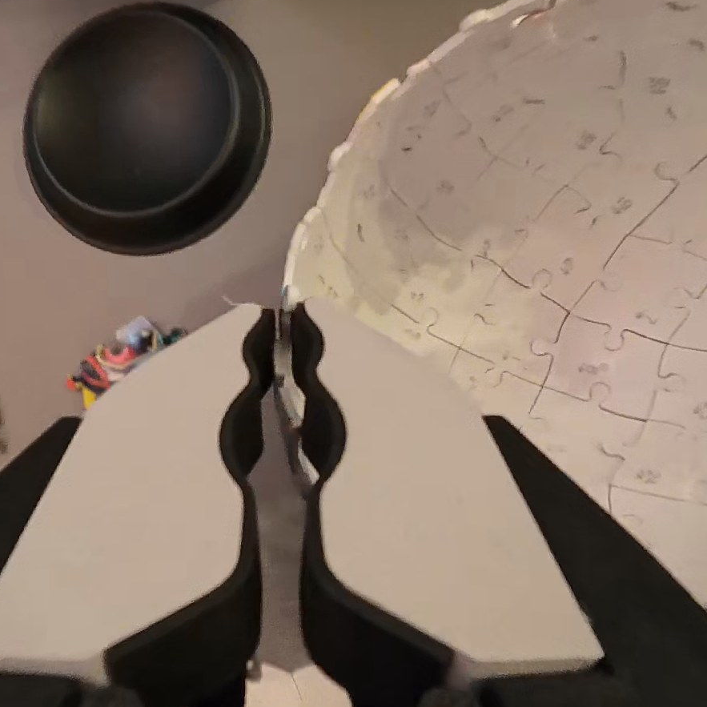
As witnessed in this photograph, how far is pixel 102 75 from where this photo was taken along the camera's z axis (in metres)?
0.214

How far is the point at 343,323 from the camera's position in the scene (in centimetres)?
11.6

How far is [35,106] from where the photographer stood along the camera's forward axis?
215mm

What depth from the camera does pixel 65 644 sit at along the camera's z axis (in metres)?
0.061

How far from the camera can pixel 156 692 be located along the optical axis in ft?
0.216

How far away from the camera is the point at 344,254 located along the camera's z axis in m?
0.166

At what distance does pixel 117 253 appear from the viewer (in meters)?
0.223

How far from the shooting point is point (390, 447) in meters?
0.090

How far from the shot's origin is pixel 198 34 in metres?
0.214
